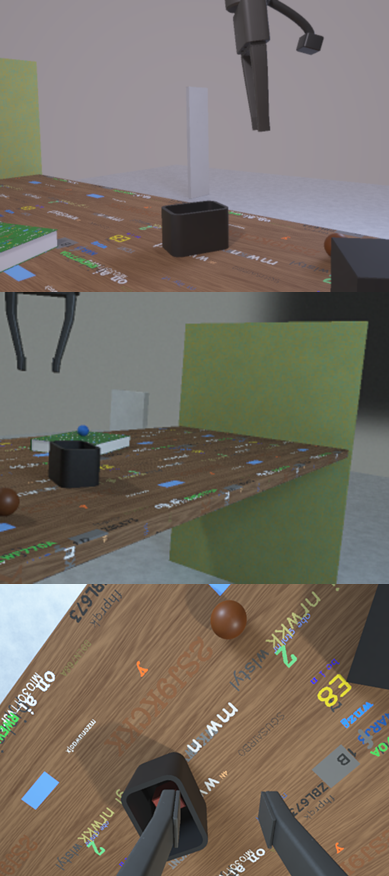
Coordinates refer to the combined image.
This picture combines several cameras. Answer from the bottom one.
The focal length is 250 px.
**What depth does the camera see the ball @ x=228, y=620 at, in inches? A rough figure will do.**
About 10 inches.

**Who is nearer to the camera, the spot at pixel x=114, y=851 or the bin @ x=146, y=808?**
the bin @ x=146, y=808

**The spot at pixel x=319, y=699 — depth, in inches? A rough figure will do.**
It's about 13 inches away.

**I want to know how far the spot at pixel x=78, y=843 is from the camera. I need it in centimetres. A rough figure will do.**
Looks like 39 centimetres.

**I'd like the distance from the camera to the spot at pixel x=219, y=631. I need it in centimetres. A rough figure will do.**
27 centimetres from the camera.

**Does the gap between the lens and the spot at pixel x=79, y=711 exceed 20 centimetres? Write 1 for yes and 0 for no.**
1

